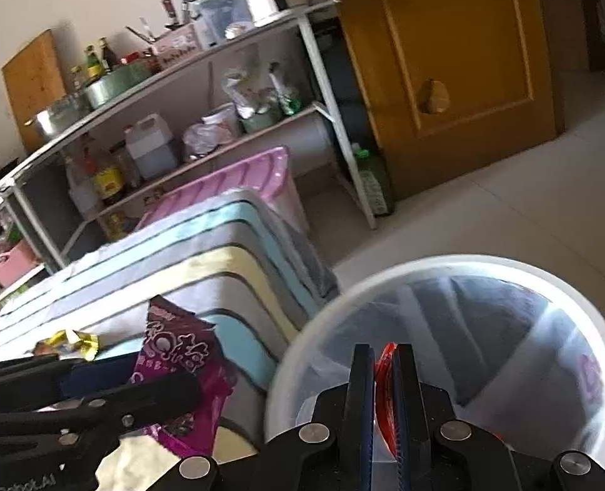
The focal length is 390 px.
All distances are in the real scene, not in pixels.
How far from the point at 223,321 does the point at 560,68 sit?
2.75 m

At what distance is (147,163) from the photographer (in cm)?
131.0

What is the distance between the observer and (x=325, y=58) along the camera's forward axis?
3.864 feet

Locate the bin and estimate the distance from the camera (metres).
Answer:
(600, 335), 0.189 metres

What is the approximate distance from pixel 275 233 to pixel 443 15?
101.8 cm

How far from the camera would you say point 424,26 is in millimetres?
1051

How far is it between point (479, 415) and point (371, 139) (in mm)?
1068

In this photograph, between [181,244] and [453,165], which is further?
[453,165]

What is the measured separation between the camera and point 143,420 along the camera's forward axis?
0.424 ft

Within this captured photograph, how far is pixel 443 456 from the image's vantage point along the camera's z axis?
0.07 meters

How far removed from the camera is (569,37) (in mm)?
1833

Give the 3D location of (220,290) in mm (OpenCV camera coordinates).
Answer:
(-73, 38, 333)

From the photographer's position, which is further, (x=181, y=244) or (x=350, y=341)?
(x=181, y=244)

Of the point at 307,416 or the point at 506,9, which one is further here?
the point at 506,9

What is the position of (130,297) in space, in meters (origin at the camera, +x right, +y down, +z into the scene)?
(-0.193, 0.054, 0.394)

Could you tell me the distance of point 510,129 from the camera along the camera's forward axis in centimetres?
126.1

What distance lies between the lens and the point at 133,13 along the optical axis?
115.8 centimetres

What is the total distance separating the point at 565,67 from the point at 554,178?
1.57m
